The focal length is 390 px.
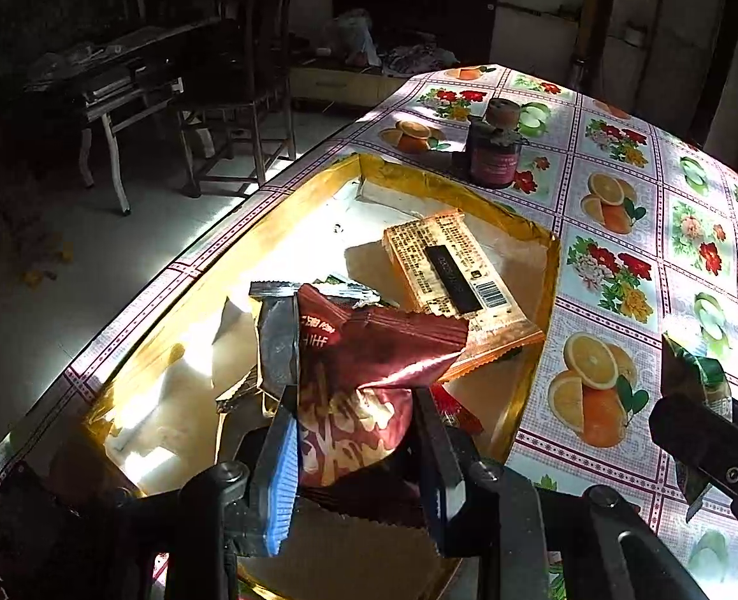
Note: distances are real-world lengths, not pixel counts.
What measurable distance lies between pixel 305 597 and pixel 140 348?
0.508 ft

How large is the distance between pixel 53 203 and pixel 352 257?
7.597ft

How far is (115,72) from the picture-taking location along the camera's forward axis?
41.49 inches

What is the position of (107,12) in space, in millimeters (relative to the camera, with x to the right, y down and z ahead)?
(-1952, -2163, 1839)

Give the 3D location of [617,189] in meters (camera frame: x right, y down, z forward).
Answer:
(0.292, -0.128, 0.379)

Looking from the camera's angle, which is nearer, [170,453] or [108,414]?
[108,414]

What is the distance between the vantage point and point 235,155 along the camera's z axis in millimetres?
1890

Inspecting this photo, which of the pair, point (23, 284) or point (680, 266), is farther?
point (23, 284)

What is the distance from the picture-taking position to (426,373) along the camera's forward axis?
0.334 ft

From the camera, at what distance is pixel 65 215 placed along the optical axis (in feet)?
5.217

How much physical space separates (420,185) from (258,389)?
0.216 m

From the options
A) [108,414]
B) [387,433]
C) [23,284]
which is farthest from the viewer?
[23,284]

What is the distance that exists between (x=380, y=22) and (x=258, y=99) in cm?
135.5

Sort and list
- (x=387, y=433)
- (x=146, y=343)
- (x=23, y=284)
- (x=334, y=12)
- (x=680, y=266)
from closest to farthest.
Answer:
(x=387, y=433), (x=146, y=343), (x=680, y=266), (x=23, y=284), (x=334, y=12)

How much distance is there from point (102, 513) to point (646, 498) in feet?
0.896

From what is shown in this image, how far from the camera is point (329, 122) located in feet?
6.937

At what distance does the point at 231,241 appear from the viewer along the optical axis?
0.306m

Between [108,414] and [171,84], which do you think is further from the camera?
[171,84]

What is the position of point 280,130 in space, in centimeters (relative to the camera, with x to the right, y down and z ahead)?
(-47.1, -90.6, 191.9)

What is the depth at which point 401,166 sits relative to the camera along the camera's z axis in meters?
0.316

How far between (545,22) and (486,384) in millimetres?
2370

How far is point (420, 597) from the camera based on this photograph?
0.134 metres

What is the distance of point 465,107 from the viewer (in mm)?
502
